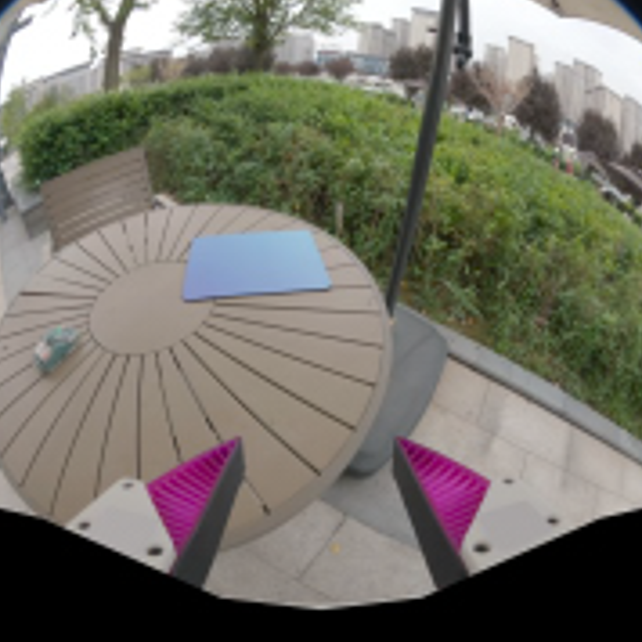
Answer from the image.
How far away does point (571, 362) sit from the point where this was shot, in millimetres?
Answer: about 1342 millimetres
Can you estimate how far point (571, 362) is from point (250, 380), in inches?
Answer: about 70.2 inches
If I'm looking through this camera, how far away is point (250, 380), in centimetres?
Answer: about 40.1 centimetres
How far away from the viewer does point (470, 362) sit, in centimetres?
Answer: about 147.9 centimetres
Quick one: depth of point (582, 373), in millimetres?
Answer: about 1304 millimetres
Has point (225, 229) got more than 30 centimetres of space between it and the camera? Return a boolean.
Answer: true
